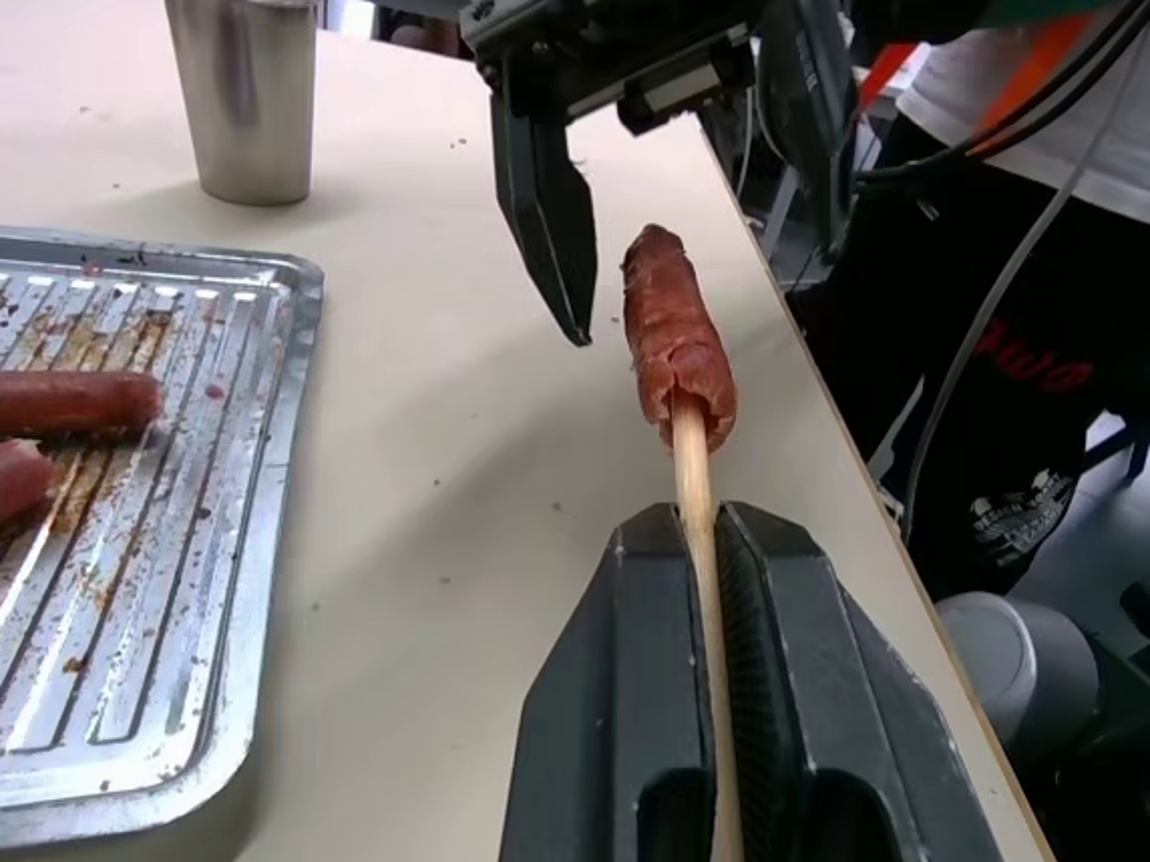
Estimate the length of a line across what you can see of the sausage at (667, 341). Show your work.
True span ≈ 1.5 cm
Endpoints: (631, 350), (713, 330)
Apparent span = √((713 - 631)² + (350 - 330)²) = 84 px
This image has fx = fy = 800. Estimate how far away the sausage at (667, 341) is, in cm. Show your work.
Distance from the camera = focal length × true span / apparent span = 800 × 1.5 / 84 = 14.3 cm
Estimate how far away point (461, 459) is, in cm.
26.1
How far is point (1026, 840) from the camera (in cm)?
19.2
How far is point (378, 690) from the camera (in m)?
0.185
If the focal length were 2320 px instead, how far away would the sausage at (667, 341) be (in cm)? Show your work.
Distance from the camera = focal length × true span / apparent span = 2320 × 1.5 / 84 = 41.4 cm
